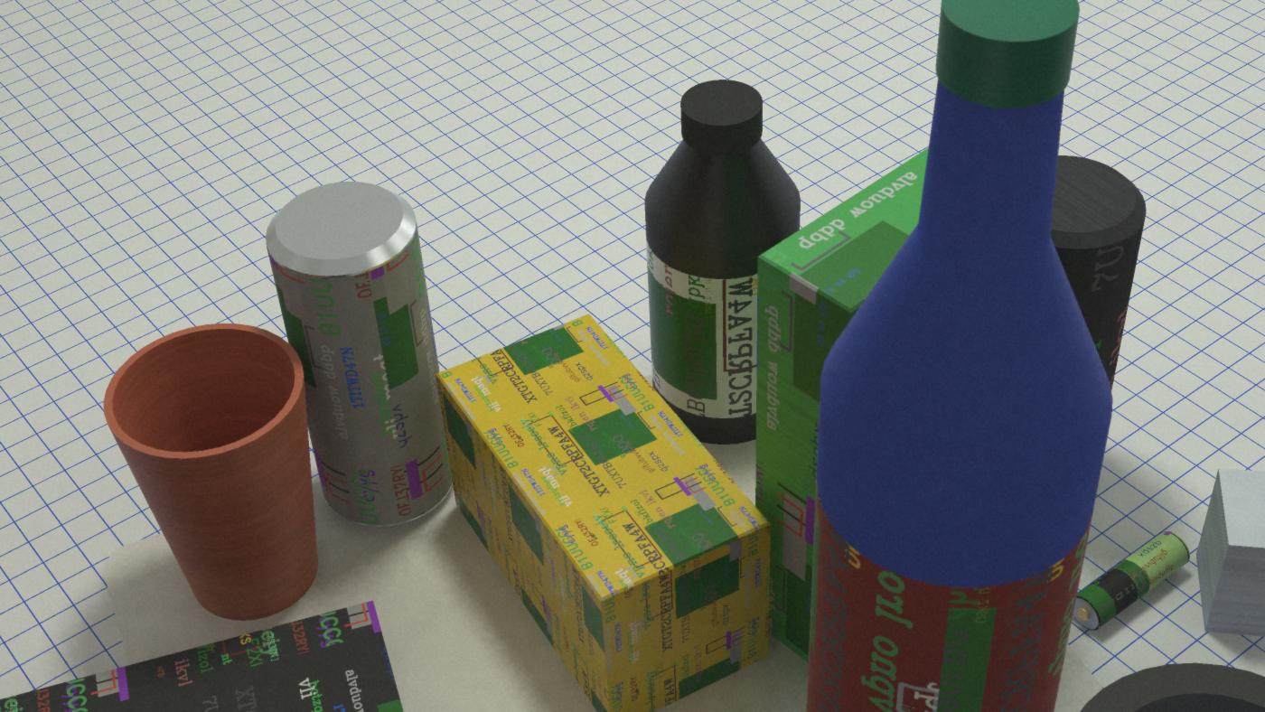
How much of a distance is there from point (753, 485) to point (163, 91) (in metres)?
0.424

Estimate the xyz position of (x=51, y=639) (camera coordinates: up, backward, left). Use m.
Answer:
(-0.106, -0.652, 0.216)

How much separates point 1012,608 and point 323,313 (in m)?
0.266

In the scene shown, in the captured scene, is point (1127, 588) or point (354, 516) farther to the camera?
point (354, 516)

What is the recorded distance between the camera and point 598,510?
1.939 ft

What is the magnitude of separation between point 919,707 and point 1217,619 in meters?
0.186

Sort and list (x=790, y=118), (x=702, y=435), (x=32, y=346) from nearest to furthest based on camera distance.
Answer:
(x=702, y=435) < (x=32, y=346) < (x=790, y=118)

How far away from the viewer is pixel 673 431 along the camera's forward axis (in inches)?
24.32

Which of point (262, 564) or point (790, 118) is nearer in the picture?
point (262, 564)

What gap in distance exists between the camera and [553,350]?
0.653 m

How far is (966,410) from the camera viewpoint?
427 millimetres

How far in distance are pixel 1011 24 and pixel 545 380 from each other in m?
0.296

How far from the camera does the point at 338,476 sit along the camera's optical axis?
668 mm

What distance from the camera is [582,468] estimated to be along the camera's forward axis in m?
0.606

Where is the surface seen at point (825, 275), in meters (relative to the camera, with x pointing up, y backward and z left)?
(0.024, -0.520, -0.057)

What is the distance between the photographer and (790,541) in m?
0.596

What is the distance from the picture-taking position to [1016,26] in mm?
379
